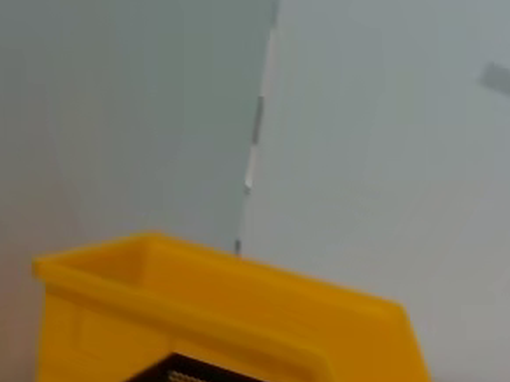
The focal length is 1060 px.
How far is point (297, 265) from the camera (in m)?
0.951
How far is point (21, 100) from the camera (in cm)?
67.8
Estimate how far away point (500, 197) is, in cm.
88.0
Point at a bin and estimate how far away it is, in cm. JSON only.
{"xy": [193, 330], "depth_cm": 57.2}
